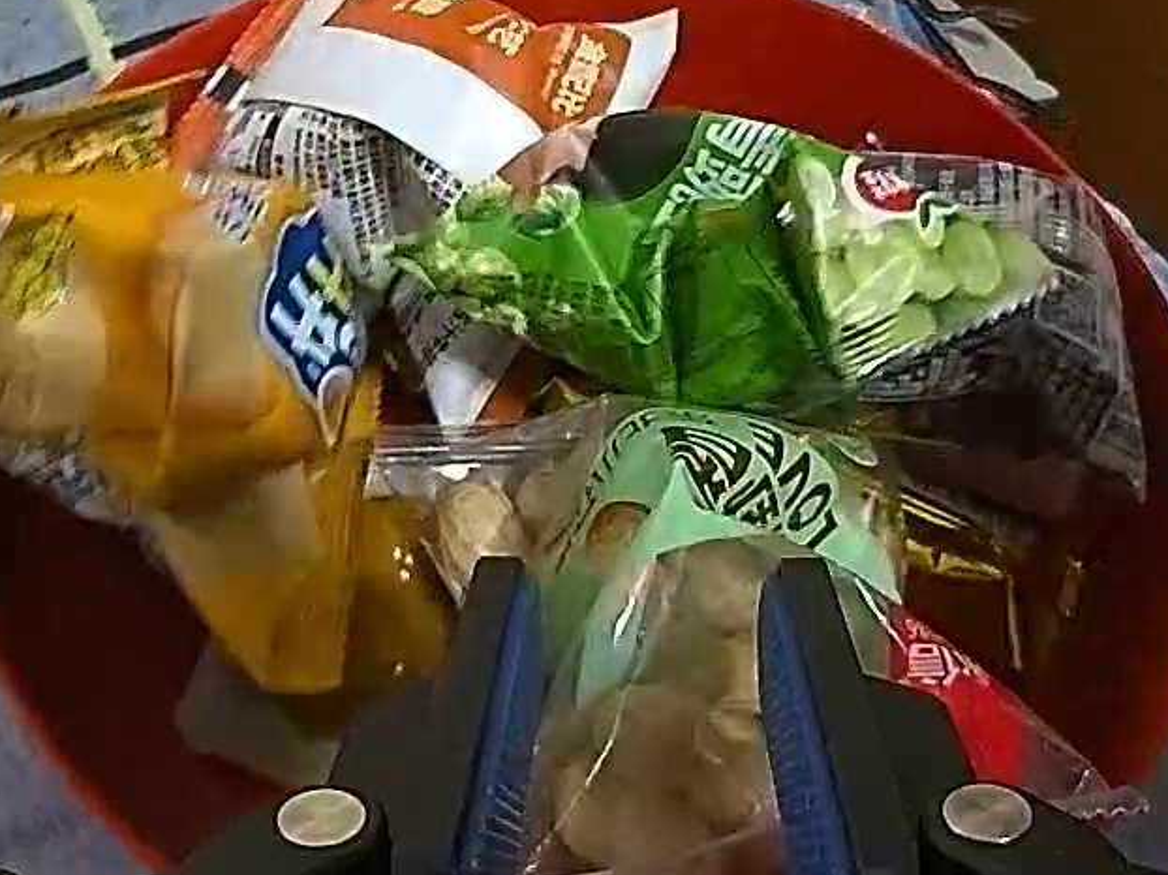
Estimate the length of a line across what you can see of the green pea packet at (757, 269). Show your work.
True span ~ 7.9 cm
Endpoints: (451, 208), (996, 317)
Span in the image = sqrt((996 - 451)**2 + (317 - 208)**2) = 556 px
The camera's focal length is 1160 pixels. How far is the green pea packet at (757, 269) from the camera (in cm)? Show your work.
Distance from the camera = focal length * true span / span in the image = 1160 * 7.9 / 556 = 16.5 cm
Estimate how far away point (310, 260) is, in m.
0.166
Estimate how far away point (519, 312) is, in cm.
16.3
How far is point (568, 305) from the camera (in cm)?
15.9
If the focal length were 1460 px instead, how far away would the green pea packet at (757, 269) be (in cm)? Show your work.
Distance from the camera = focal length * true span / span in the image = 1460 * 7.9 / 556 = 20.7 cm
